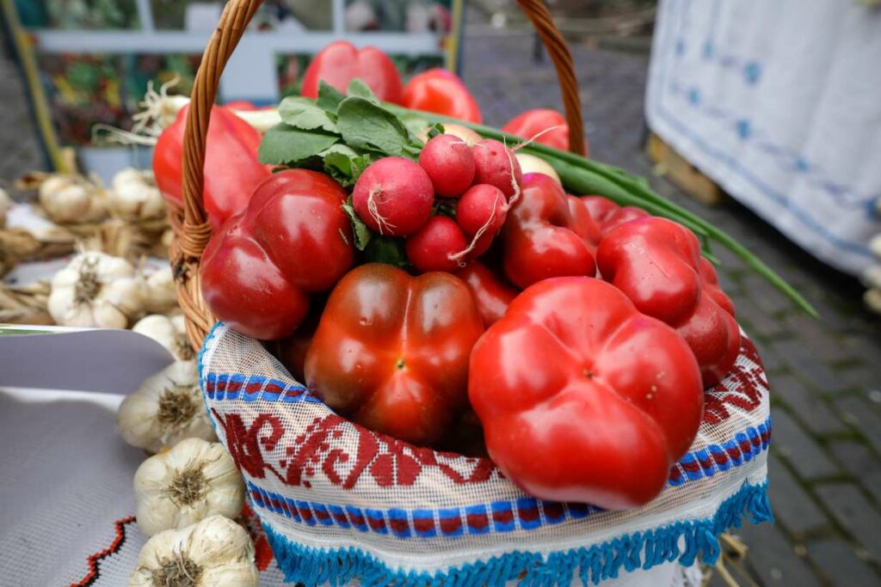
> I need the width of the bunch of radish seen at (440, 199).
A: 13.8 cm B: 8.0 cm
B
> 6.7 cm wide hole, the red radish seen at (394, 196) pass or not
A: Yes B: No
A
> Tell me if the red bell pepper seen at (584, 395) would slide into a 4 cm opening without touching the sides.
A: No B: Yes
A
